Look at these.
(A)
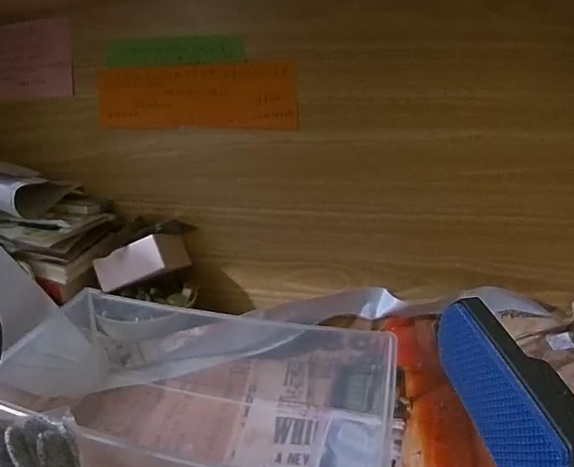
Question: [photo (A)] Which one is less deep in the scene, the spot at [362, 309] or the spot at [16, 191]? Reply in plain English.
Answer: The spot at [16, 191] is closer.

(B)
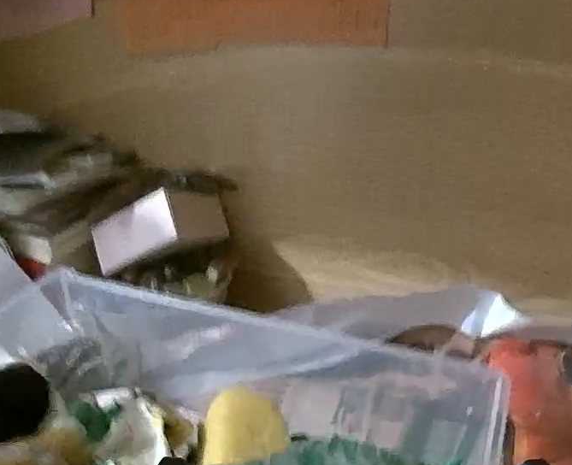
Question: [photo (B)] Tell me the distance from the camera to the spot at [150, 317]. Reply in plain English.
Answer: That's 27 cm.

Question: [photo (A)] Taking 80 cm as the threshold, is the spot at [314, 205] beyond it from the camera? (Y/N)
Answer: N

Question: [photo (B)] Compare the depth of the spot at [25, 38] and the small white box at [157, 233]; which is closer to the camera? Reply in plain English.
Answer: Closer: the small white box at [157, 233]

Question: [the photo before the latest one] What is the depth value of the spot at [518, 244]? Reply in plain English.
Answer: 47 cm or so.

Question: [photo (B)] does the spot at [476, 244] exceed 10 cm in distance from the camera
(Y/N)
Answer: Y

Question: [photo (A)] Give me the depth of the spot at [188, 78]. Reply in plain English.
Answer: That's 47 cm.

